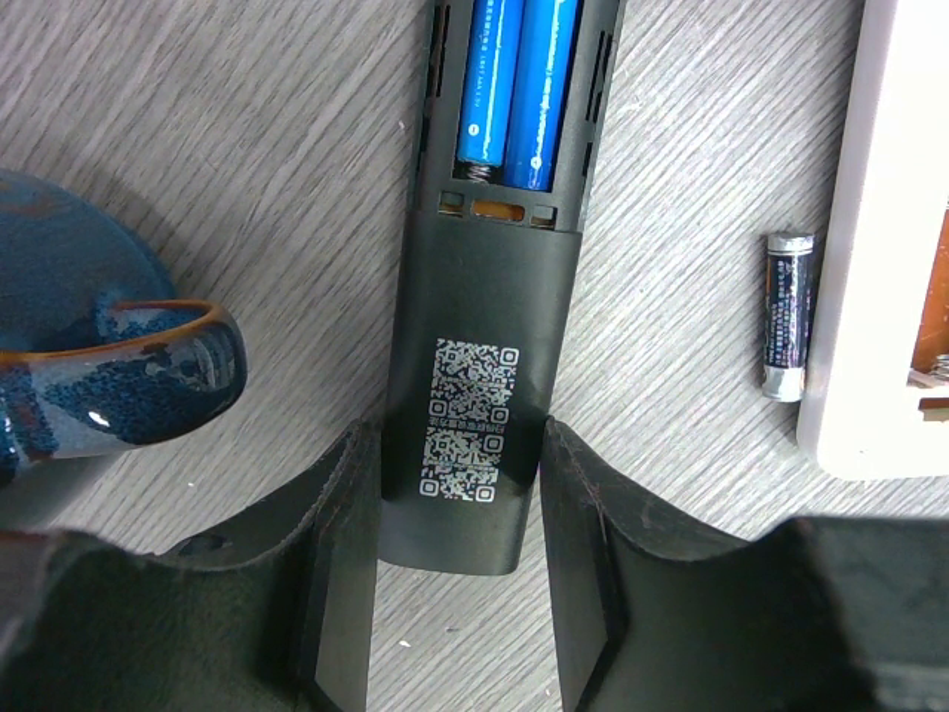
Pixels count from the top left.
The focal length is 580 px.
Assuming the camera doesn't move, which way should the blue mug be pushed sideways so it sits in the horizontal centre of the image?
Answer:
right
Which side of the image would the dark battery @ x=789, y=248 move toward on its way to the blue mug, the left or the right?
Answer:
left
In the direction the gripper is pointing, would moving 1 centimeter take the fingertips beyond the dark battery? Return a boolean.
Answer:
false
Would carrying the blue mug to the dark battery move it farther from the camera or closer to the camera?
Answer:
farther
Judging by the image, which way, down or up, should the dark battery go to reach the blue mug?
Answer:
down
